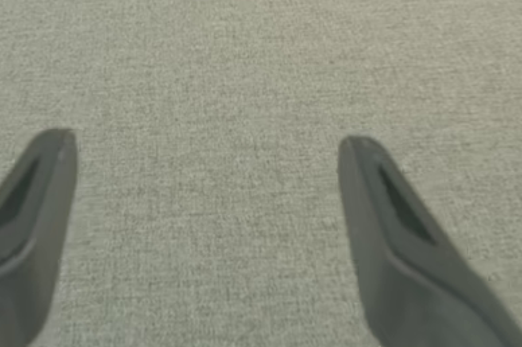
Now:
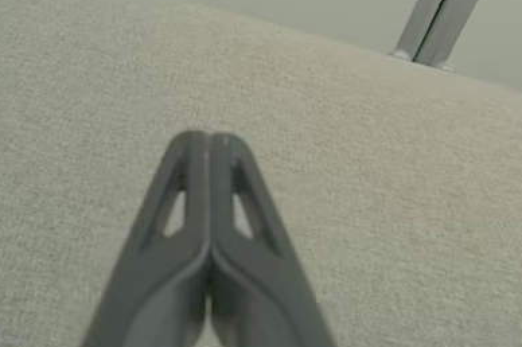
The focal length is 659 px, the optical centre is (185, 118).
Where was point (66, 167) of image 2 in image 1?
[89, 156]
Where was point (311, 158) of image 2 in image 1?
[389, 47]
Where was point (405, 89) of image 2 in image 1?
out of view
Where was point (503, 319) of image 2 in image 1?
out of view
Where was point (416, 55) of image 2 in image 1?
out of view
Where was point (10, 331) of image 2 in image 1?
out of view
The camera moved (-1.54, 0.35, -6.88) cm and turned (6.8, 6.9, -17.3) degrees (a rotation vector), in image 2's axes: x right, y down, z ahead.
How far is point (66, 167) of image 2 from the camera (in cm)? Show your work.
In image 1: (89, 156)
Lens distortion: small
With the camera's turn undone = (89, 156) rotated by (-6.8, -6.9, 17.3) degrees = (-14, 192)
Parallax in x = -14 - 66 = -80 px
Pixels from centre = -14 - 185 = -199 px
Depth = (focal length · move right - pixels from centre · move ahead) / parallax = (659 · (-1.54) - (-199) · (-6.88)) / (-80) = (-1014.86 - 1369.12) / (-80) = -2383.98 / (-80) = 29.8 cm
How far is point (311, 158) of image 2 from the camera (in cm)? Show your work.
In image 1: (389, 47)
Lens distortion: small
With the camera's turn undone = (389, 47) rotated by (-6.8, -6.9, 17.3) degrees = (306, 176)
Parallax in y = 176 - 158 = 18 px
Pixels from centre = 176 - 118 = 58 px
Depth = (focal length · move down - pixels from centre · move ahead) / parallax = (659 · 0.35 - 58 · (-6.88)) / 18 = (230.65 - (-399.04)) / 18 = 629.69 / 18 = 35.0 cm
